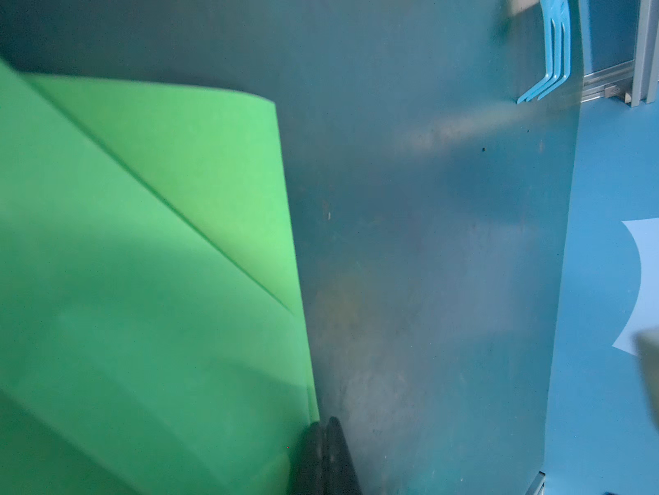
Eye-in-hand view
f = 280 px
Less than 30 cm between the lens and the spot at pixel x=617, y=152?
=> No.
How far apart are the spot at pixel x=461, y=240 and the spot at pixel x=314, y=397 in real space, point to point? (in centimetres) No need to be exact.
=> 13 cm.
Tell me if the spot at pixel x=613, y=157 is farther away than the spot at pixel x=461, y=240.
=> Yes.
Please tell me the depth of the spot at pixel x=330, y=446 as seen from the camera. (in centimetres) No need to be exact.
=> 7 cm.
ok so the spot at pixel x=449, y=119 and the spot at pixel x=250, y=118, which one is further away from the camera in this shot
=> The spot at pixel x=449, y=119.
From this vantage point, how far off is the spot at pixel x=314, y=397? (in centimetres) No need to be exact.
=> 9 cm.
